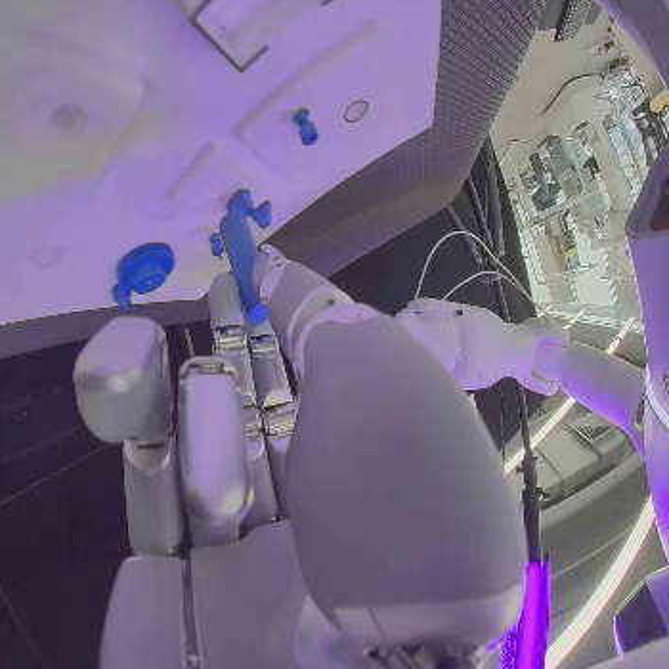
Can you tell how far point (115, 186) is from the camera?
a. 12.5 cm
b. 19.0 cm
a. 12.5 cm
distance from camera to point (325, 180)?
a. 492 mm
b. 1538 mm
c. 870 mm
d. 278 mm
d. 278 mm
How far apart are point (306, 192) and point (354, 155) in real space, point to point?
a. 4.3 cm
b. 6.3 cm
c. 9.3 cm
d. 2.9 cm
b. 6.3 cm
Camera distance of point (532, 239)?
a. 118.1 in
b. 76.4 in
a. 118.1 in
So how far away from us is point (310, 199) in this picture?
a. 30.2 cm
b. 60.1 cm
a. 30.2 cm
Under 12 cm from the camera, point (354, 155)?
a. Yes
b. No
b. No
